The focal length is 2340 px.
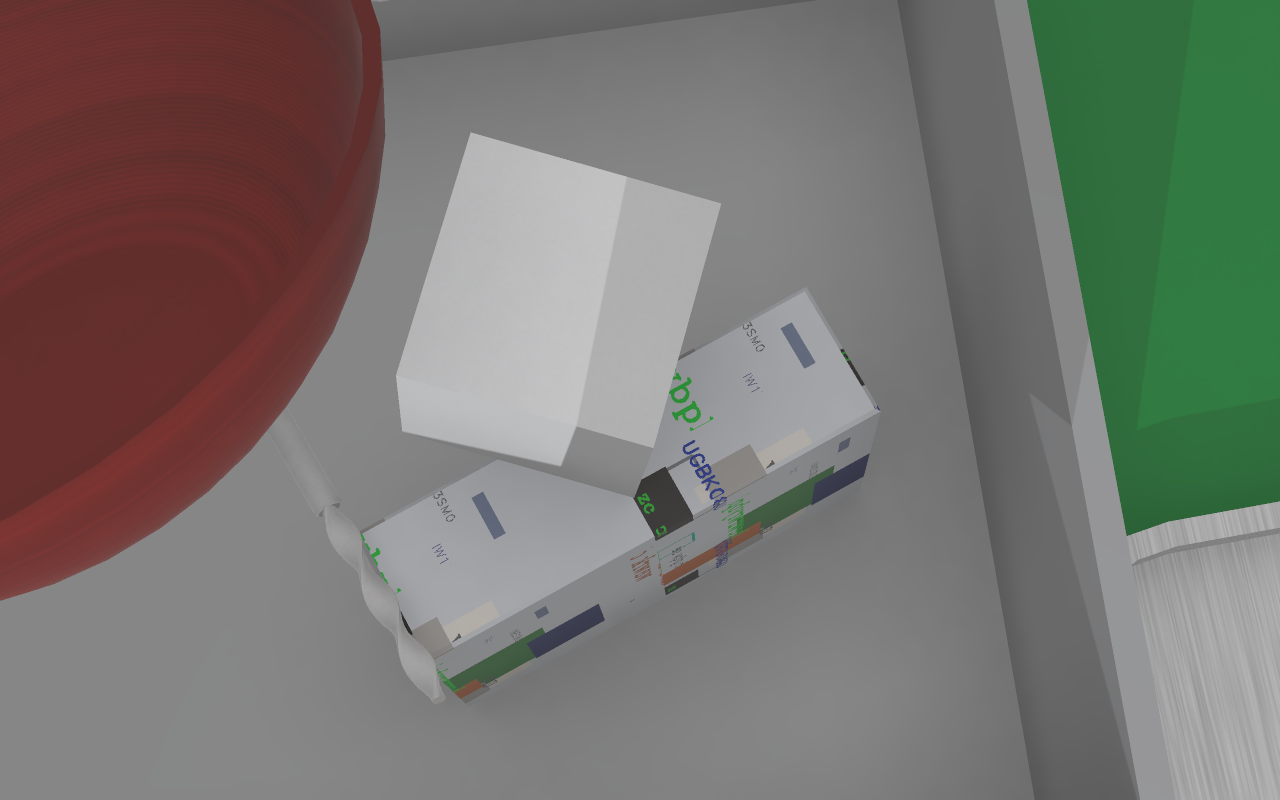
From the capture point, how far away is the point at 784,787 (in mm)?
470

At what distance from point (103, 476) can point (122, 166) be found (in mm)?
118

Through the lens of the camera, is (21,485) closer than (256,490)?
Yes

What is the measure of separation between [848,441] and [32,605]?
0.18 m

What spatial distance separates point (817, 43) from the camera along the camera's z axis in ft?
1.66

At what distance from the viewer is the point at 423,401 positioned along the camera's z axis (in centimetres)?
38.3

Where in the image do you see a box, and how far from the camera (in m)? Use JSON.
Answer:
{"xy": [613, 556], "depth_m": 0.410}

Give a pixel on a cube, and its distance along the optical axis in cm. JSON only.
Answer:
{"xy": [553, 315], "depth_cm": 37.5}

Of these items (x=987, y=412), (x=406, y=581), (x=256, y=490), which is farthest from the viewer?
(x=256, y=490)

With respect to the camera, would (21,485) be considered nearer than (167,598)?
Yes

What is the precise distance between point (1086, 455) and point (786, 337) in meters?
0.07

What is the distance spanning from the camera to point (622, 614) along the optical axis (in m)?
0.47

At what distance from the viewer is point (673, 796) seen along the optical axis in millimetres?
471

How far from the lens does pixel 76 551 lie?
32.6cm

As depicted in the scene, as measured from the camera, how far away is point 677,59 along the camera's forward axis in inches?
19.98

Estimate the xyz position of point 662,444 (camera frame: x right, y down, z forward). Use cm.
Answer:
(0.4, 0.8, 41.4)

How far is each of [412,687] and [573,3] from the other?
14.7 cm

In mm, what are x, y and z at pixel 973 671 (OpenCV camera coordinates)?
(68, 55, 474)

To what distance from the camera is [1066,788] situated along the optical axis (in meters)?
0.42
